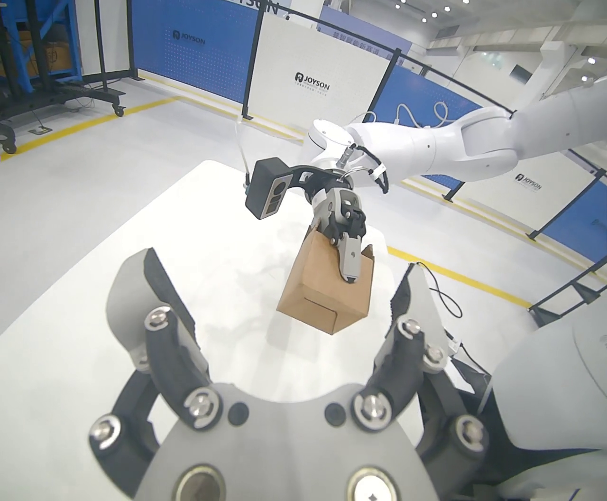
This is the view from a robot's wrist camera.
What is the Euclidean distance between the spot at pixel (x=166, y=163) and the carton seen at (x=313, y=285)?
Roughly 6.1 ft.
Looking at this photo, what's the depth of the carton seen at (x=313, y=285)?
Roughly 0.8 ft.
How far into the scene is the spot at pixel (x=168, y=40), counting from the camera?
Roughly 8.0 ft.
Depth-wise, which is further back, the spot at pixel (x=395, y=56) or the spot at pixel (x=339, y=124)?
The spot at pixel (x=339, y=124).
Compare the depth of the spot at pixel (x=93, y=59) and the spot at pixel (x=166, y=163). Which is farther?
The spot at pixel (x=93, y=59).
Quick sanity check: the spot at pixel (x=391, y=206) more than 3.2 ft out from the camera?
Yes.
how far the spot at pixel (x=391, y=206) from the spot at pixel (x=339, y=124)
Roughly 4.0 ft.
